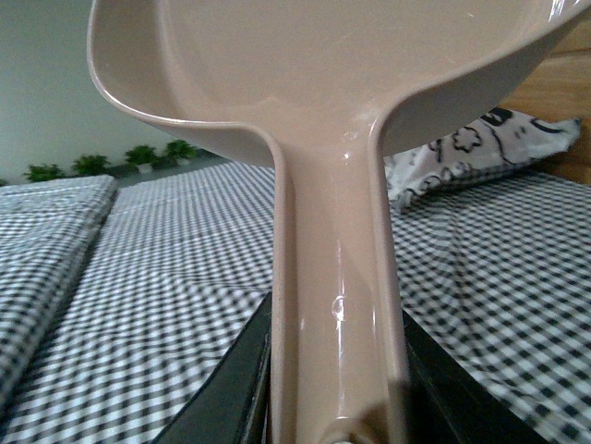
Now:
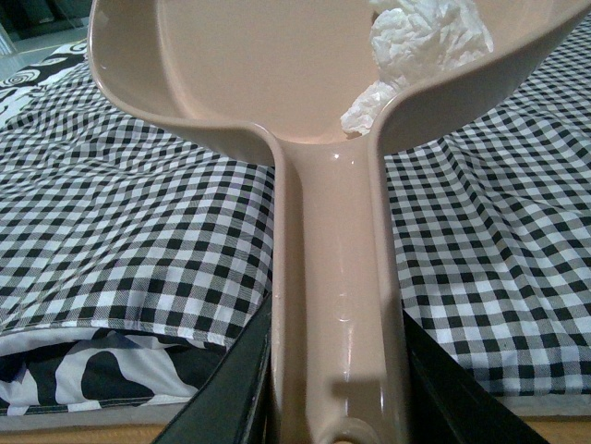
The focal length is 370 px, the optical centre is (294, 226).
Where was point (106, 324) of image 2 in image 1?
out of view
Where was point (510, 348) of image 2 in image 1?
out of view
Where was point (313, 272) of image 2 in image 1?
moved
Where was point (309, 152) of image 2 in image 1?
moved
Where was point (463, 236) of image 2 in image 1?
hidden
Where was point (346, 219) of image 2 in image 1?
moved
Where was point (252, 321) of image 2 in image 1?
on the gripper
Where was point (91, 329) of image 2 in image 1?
out of view
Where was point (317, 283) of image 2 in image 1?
moved
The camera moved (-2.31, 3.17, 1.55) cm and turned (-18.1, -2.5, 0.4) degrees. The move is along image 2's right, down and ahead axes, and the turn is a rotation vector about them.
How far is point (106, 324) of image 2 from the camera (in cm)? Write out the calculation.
Same point in image 1: out of view, so can't triangulate
Depth by eye ≈ 23.7 cm
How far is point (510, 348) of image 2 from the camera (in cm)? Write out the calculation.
Same point in image 1: out of view, so can't triangulate
Depth by eye ≈ 26.8 cm
